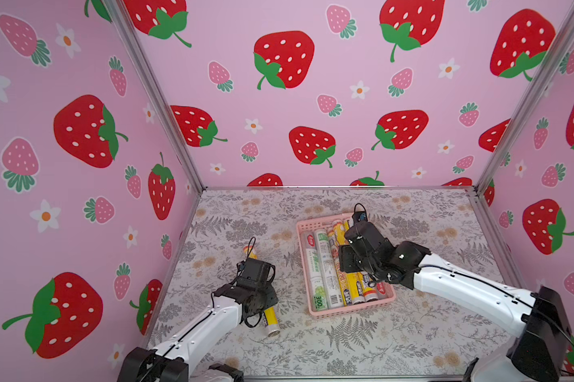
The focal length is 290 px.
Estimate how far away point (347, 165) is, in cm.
119.0
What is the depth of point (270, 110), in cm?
100.9
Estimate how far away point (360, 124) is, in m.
1.052
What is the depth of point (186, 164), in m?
1.140
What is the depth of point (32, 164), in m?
0.558
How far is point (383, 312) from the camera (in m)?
0.899
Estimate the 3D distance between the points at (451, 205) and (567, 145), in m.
0.431
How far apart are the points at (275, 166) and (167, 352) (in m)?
0.852
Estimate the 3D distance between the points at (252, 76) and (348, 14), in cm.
33.3
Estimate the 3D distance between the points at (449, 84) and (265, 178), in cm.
76.0
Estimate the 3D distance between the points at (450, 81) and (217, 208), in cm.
94.5
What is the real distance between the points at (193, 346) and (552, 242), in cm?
98.5
